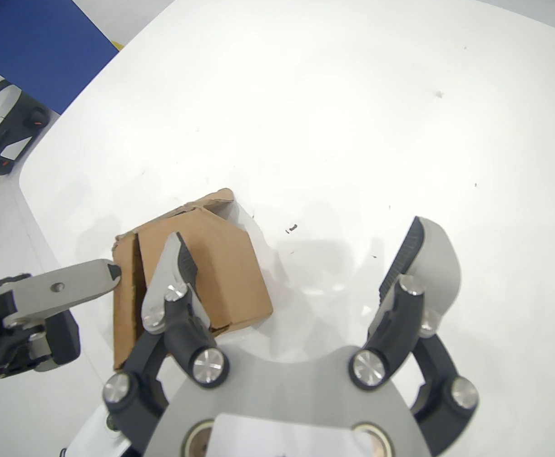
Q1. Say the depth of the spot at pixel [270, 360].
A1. 18.3 centimetres.

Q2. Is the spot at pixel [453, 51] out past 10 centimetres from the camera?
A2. Yep.

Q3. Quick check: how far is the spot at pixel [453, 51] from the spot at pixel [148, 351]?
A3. 37.5 centimetres.

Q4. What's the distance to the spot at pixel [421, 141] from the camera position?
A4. 20.1 centimetres.

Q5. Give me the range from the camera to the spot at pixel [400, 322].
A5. 6.5 centimetres.

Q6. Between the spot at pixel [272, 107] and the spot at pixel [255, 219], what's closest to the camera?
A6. The spot at pixel [255, 219].

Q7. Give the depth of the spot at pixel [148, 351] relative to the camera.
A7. 7.7 centimetres.

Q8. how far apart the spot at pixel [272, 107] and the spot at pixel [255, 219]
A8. 14.1 centimetres.

